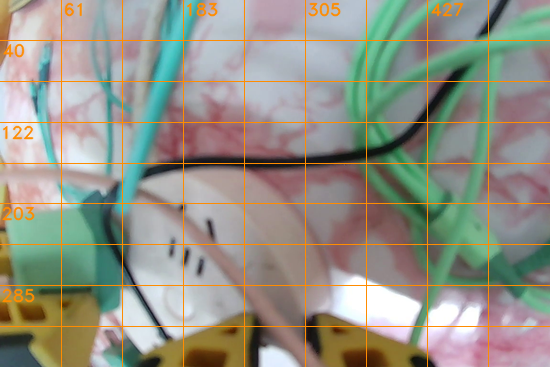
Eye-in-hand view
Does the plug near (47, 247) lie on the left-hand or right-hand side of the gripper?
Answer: left
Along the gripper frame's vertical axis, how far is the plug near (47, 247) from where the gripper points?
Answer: up by 0.029 meters
